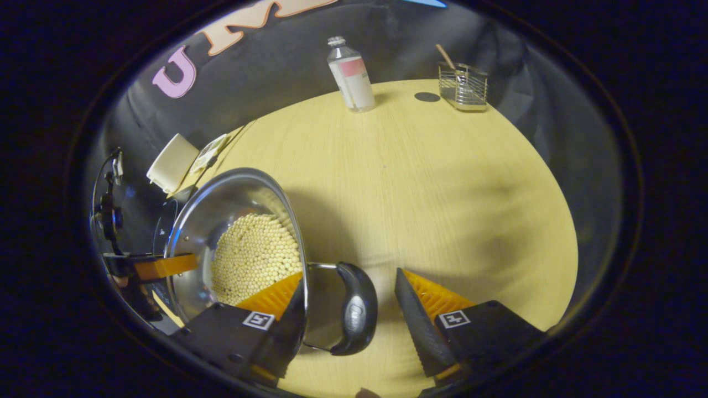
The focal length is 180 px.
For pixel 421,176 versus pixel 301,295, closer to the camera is pixel 301,295.
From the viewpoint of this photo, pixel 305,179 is 25.1 centimetres away.
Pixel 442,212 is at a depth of 17.5 centimetres.
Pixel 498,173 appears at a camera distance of 17.5 centimetres.
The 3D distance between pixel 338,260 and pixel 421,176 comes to 14.7 centimetres.
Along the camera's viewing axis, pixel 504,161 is 18.0 centimetres out.
